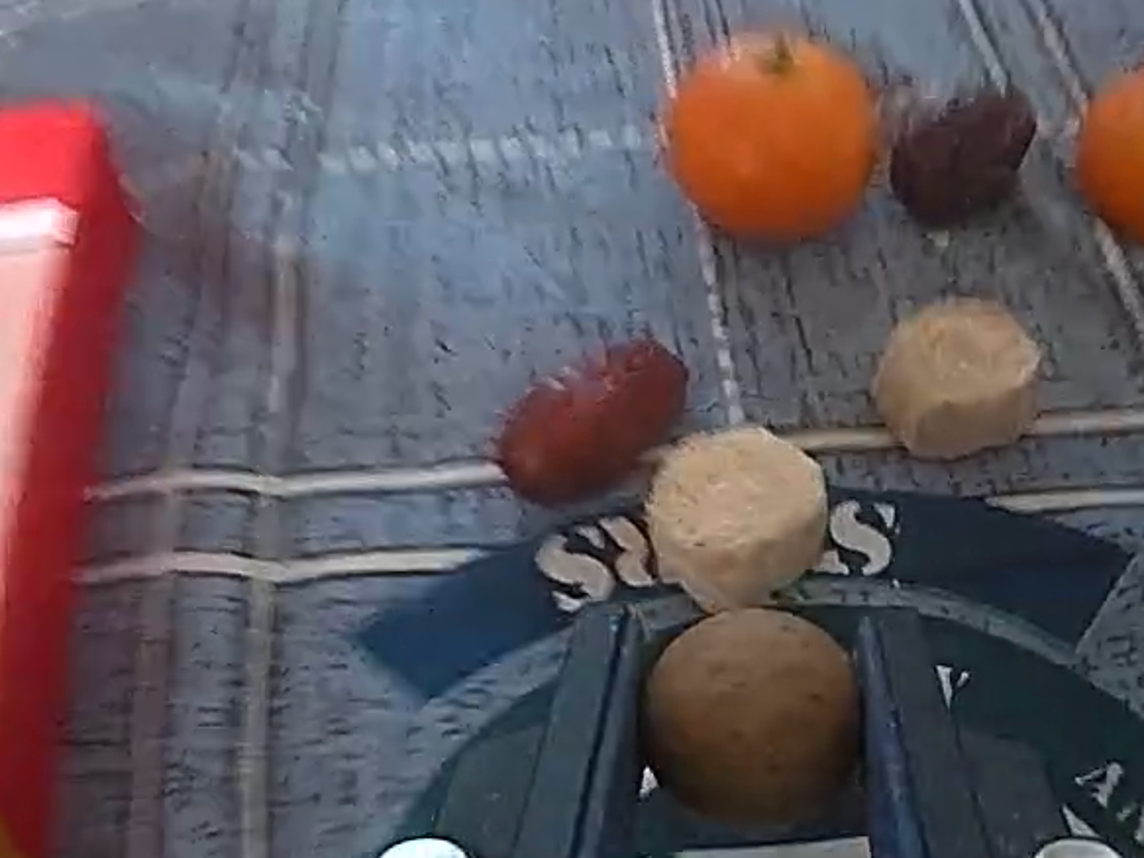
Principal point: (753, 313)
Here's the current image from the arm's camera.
Suppose the camera sits at the origin with axes x right, y down, z forward. Where, in inches, is the red date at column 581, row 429?
(-0.9, 0.6, 6.6)

